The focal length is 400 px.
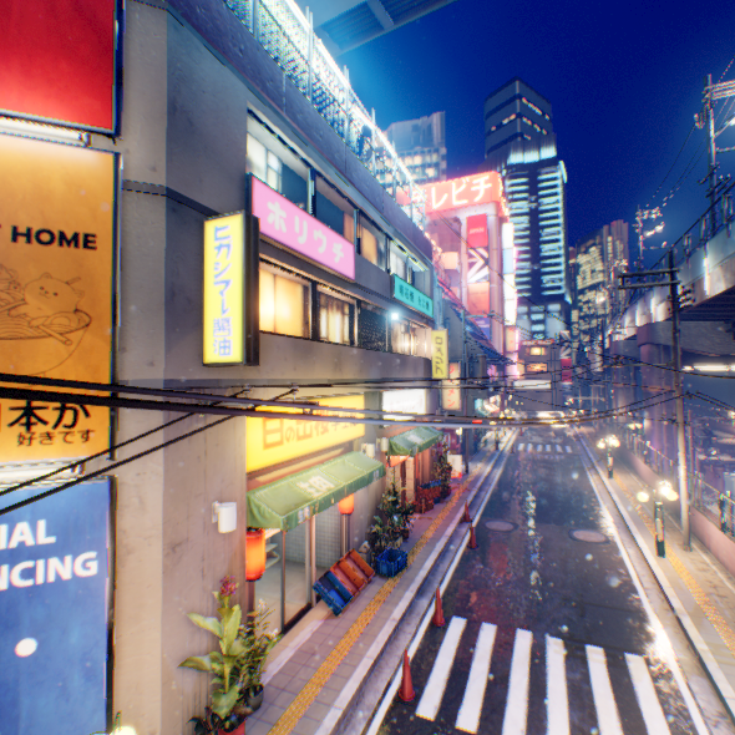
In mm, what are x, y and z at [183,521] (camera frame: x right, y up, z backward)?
(-2891, -2422, -6436)

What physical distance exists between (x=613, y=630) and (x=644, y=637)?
620mm

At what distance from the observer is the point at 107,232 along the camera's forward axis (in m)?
5.78

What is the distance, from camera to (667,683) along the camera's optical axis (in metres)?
7.66

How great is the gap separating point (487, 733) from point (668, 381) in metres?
25.9

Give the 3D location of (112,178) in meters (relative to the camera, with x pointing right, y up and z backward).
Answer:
(-3.66, 2.73, -5.82)

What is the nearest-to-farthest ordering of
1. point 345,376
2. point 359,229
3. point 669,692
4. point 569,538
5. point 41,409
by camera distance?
point 41,409 < point 669,692 < point 345,376 < point 359,229 < point 569,538

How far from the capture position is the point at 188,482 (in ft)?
21.4

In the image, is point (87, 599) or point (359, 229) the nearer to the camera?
point (87, 599)

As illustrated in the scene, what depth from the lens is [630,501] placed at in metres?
18.1

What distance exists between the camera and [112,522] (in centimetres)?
572

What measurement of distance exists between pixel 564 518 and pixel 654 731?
34.8 feet

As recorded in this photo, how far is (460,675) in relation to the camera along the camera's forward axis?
26.5 feet

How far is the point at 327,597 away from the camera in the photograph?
10033 mm

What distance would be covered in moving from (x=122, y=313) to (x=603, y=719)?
10431 millimetres

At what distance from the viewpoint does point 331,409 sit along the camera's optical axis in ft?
9.99

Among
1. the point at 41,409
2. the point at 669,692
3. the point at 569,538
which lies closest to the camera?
the point at 41,409

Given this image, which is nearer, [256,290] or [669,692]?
[256,290]

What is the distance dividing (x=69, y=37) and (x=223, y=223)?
305cm

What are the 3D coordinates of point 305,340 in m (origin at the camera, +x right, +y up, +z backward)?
(-1.48, 0.66, -9.73)

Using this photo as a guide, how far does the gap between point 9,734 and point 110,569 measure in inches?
82.3

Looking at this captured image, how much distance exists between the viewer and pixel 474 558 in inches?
520

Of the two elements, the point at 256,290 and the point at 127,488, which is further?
the point at 256,290
